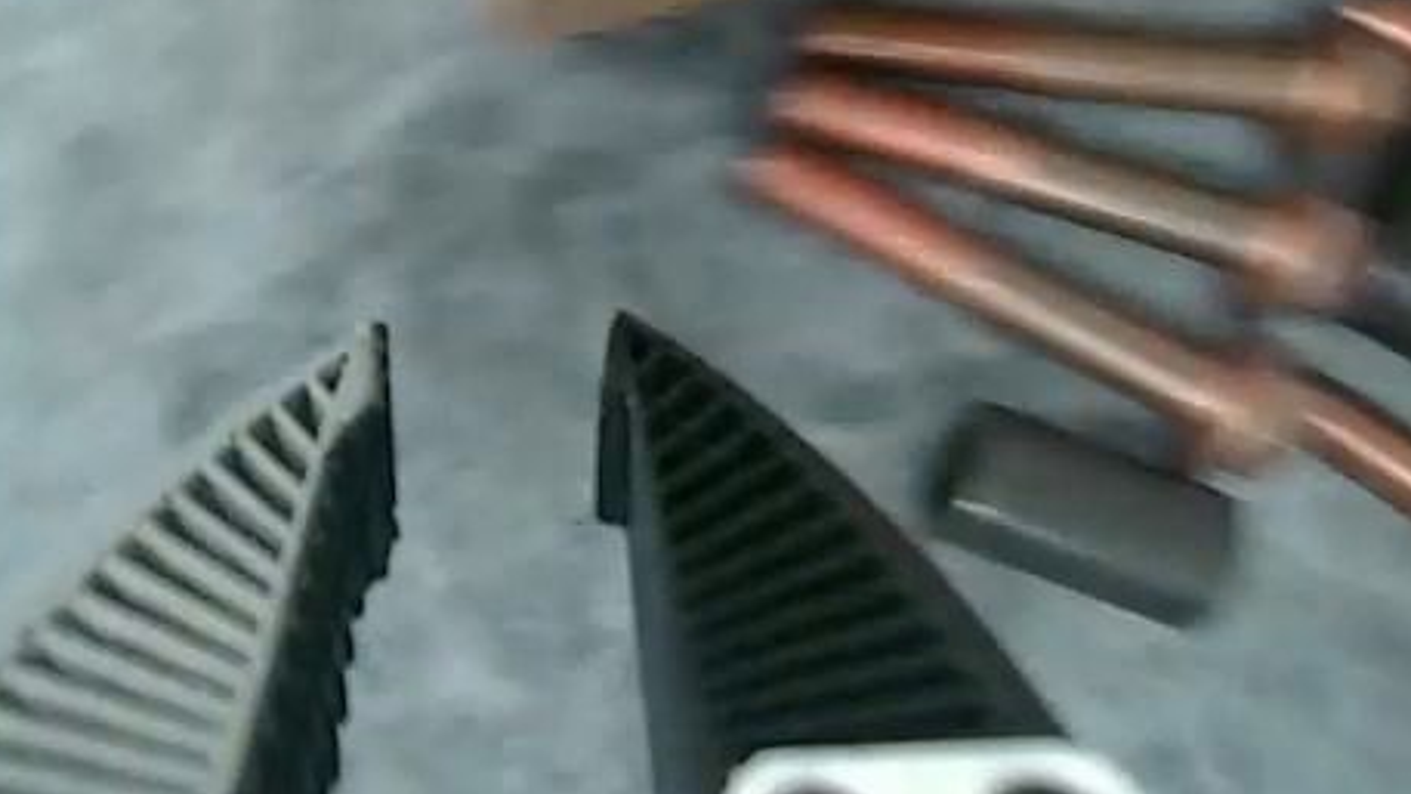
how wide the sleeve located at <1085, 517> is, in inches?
0.7 in
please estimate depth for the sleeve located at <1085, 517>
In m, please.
0.164 m
